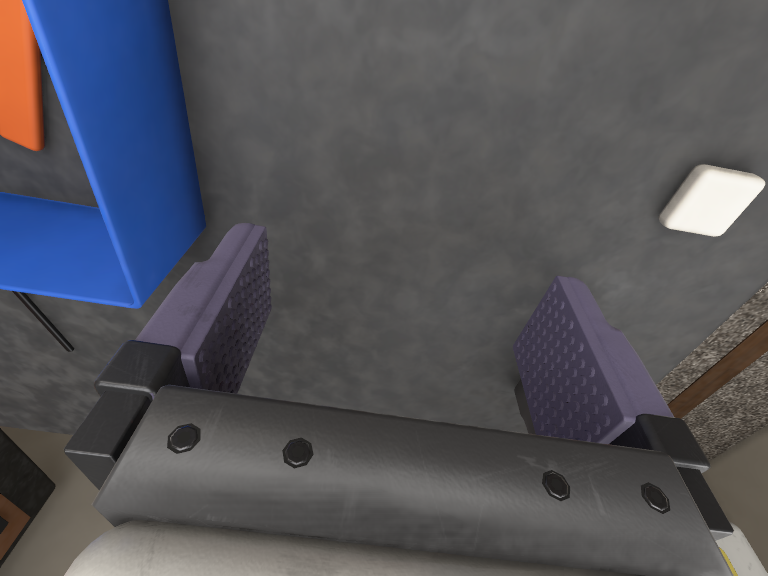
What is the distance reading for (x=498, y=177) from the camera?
46.4cm

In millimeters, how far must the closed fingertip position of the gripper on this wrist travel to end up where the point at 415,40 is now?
354

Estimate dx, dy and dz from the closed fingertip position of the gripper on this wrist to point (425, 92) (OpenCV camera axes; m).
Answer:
(0.039, -0.217, 0.275)

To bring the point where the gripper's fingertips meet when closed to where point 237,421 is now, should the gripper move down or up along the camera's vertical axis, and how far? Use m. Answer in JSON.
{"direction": "down", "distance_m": 0.020}

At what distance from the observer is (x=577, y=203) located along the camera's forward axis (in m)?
0.481

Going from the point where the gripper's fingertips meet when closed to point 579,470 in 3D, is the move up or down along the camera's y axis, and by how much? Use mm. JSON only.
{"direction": "down", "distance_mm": 30}

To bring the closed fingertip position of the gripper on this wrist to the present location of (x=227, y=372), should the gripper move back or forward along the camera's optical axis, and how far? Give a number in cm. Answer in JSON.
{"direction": "back", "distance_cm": 3.4}

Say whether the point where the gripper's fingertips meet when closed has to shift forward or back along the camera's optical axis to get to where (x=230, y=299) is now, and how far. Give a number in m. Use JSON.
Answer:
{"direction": "back", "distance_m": 0.039}

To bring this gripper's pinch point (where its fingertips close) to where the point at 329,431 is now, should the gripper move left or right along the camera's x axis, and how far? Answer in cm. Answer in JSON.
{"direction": "left", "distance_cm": 1.6}

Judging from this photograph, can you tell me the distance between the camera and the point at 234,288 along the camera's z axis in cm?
9.5

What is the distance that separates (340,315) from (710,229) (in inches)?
20.78

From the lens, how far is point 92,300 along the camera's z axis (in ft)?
1.306

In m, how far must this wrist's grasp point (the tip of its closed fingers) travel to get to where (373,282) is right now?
0.452

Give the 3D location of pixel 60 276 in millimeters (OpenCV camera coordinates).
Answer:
(-363, -13, 413)

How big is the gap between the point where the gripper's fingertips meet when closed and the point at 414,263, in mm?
428

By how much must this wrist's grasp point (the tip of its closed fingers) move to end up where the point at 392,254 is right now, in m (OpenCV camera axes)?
(0.005, -0.051, 0.416)

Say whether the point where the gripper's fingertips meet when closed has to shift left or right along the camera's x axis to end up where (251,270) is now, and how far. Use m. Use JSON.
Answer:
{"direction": "left", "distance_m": 0.046}

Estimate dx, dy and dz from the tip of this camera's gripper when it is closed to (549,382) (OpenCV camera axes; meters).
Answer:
(0.044, 0.028, -0.017)

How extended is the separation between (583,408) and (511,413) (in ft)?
2.540

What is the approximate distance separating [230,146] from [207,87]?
66mm
